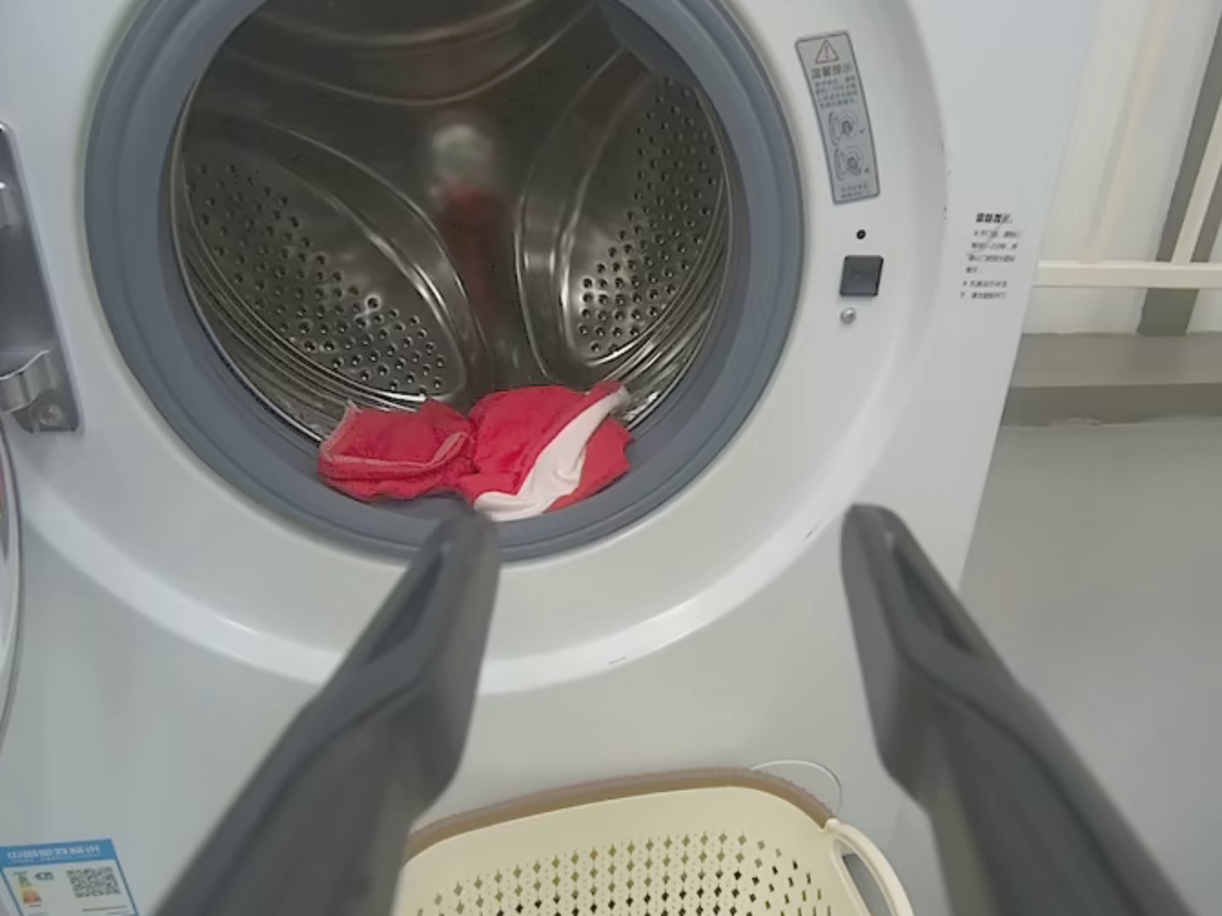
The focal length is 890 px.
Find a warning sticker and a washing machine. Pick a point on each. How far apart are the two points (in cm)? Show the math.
Warning sticker: pixel (833, 71), depth ≈ 43.1 cm
Washing machine: pixel (15, 26), depth ≈ 35.3 cm
Offset across the image ≈ 35.1 cm
Depth offset = 43.1 - 35.3 = 7.8 cm
Straight-line distance = sqrt(offset across the image^2 + depth offset^2) = sqrt(35.1^2 + 7.8^2) = 36.0 cm
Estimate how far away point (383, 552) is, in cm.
49.4
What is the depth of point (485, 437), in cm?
54.7
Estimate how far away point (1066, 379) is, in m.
1.556
